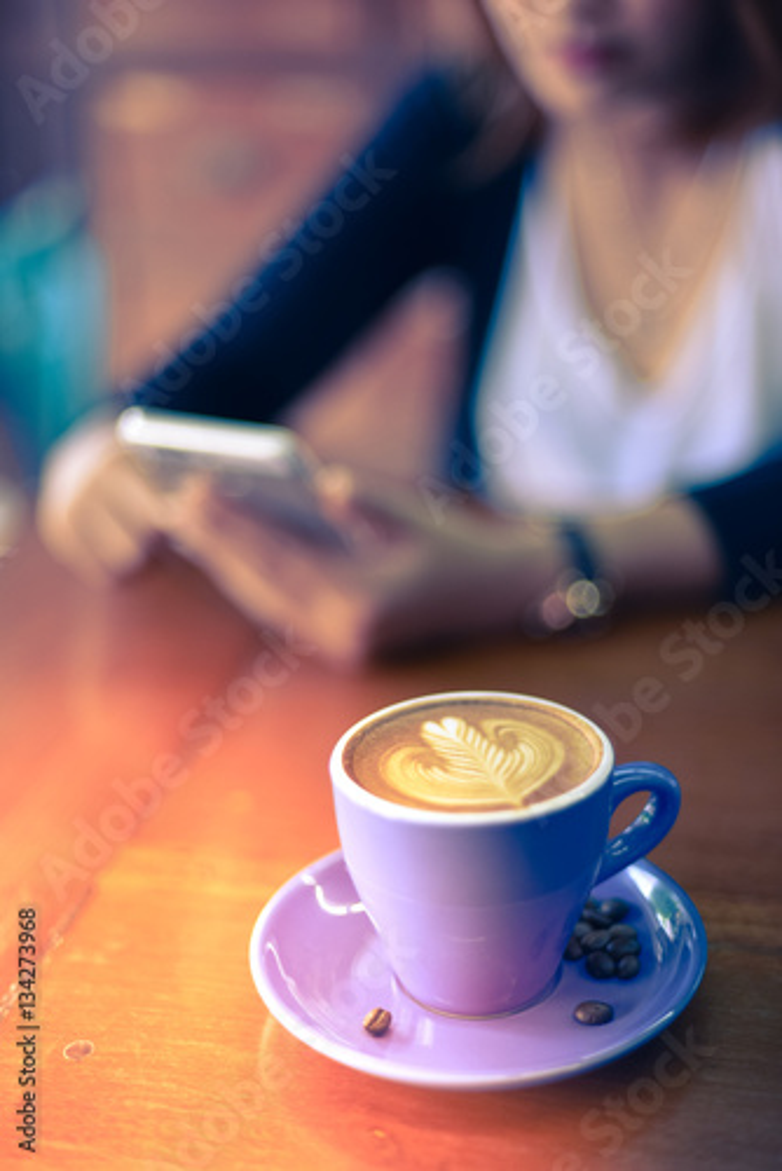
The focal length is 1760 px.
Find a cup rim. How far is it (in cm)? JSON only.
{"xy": [453, 816], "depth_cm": 51.8}
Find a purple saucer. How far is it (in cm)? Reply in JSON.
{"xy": [448, 1050], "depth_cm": 53.2}
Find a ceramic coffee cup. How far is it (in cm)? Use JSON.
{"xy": [485, 837], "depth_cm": 51.5}
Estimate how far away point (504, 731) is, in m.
0.562
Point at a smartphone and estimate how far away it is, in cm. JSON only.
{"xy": [230, 464], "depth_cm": 83.8}
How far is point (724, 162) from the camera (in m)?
1.129
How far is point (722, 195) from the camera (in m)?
1.147
